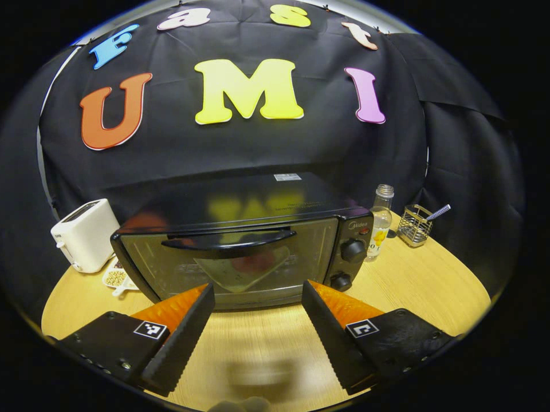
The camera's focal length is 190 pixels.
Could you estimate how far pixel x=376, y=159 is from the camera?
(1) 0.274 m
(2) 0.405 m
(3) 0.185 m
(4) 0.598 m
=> (4)
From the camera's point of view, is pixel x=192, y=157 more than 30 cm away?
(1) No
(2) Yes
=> (2)
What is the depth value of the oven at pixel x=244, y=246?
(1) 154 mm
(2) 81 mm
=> (1)
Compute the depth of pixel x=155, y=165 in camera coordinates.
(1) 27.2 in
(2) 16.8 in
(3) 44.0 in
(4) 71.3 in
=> (2)
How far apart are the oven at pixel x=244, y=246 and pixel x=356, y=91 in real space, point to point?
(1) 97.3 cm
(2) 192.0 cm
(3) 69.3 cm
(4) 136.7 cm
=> (3)
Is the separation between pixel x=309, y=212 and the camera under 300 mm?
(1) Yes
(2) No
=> (1)
